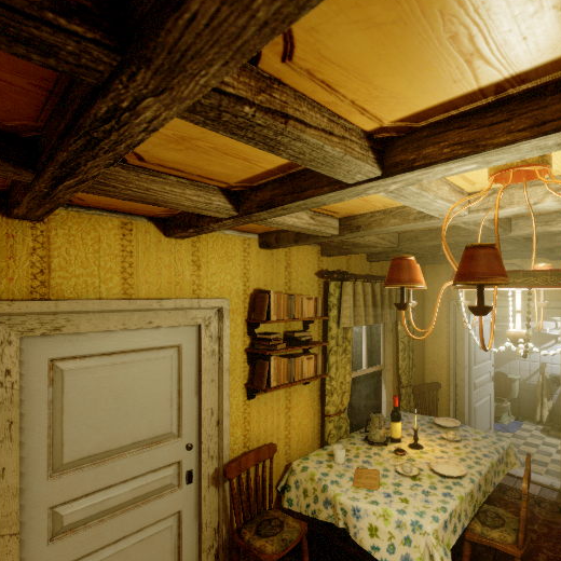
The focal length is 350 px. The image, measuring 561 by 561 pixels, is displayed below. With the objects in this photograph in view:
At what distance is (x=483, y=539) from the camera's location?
2.41 metres

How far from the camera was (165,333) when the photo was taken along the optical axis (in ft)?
8.30

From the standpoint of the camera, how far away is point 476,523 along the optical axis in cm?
253

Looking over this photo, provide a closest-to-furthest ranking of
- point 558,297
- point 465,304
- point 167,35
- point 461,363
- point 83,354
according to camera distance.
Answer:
point 167,35, point 465,304, point 83,354, point 558,297, point 461,363

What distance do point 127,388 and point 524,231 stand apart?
2.89 meters

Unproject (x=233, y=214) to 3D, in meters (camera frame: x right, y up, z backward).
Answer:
(-0.24, 0.34, -1.83)

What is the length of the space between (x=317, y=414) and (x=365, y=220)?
7.22 feet

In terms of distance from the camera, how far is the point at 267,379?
2.83m

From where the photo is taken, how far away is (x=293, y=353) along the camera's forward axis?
3.32 m

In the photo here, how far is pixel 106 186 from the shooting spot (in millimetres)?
1419

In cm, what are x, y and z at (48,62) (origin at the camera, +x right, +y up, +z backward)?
(-42, 39, -66)

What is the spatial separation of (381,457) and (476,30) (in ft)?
10.7

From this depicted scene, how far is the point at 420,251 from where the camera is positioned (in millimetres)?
3341

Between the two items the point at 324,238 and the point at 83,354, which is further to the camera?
the point at 324,238

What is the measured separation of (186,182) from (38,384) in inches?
57.4

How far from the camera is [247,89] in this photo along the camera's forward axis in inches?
32.2

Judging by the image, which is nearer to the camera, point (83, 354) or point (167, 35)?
point (167, 35)

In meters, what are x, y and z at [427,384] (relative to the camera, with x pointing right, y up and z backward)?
(2.13, -1.51, -4.79)

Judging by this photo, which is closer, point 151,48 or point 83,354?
point 151,48

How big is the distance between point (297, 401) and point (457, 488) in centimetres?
151

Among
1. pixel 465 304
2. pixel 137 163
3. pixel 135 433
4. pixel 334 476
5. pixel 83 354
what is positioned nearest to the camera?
pixel 137 163

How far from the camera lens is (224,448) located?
2702mm

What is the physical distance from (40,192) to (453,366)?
5.13 m
